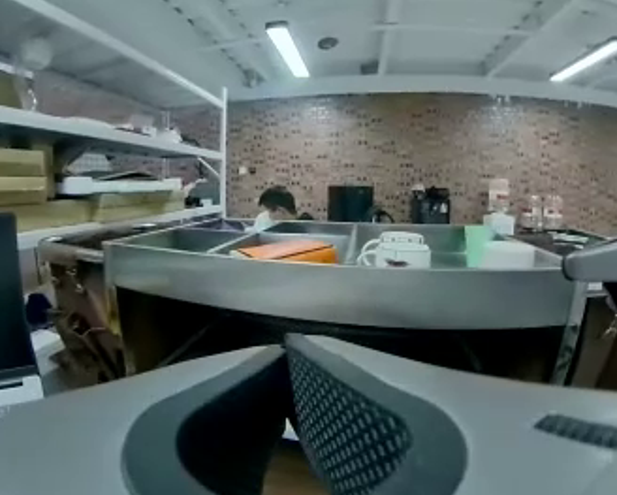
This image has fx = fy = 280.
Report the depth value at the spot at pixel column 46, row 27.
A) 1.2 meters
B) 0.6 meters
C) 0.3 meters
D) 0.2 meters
B
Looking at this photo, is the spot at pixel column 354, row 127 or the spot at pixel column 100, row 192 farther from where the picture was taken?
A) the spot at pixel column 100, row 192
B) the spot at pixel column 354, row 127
B
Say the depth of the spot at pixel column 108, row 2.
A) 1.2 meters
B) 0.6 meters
A
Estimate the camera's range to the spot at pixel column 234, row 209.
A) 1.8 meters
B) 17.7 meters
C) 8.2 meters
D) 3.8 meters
D
